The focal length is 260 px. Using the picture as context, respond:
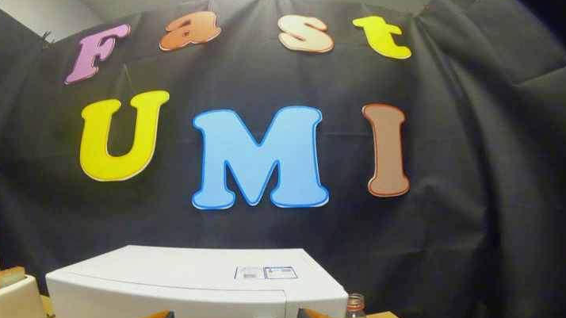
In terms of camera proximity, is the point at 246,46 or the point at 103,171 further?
the point at 246,46

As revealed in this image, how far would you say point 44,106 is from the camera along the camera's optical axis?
25.65 inches

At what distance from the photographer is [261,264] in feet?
1.11

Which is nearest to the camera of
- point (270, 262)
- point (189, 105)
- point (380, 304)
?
point (270, 262)

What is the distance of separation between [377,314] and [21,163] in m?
1.25

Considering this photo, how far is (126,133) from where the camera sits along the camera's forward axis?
65.0cm

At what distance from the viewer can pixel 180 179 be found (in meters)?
0.62

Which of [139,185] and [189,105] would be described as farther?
[189,105]

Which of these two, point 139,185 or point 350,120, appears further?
point 350,120

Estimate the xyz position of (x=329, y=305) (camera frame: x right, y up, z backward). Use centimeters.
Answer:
(5.2, -16.0, -21.4)

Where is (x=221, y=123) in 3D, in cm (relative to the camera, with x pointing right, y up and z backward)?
(-15.6, 11.1, -66.6)

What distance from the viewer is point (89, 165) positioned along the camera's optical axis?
1.995 feet

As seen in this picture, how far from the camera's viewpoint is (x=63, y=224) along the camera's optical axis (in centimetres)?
54.2

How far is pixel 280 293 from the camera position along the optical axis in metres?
0.23

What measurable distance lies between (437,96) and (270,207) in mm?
677

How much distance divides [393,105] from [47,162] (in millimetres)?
1093

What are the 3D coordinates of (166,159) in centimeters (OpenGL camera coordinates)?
(-30.1, 0.7, -63.5)

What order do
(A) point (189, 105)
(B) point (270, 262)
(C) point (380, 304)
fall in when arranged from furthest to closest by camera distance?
1. (A) point (189, 105)
2. (C) point (380, 304)
3. (B) point (270, 262)

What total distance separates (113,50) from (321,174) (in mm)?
901

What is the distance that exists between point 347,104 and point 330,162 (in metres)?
0.21

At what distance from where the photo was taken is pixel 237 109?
2.248 feet

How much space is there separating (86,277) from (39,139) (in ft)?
2.48

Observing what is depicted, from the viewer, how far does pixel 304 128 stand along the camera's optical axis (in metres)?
0.67
